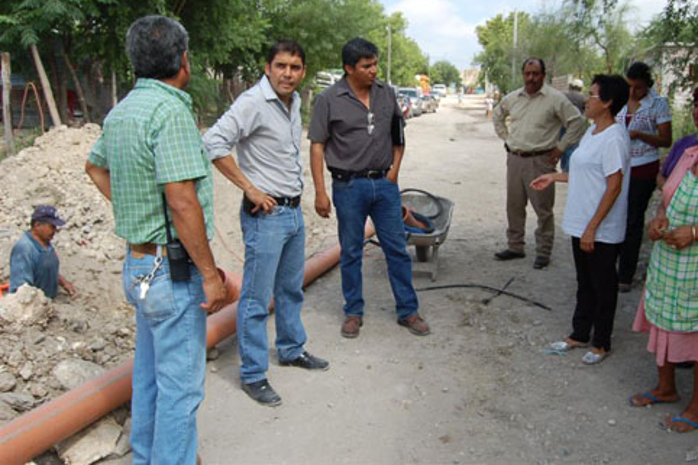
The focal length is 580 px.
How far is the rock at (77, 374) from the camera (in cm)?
378.5
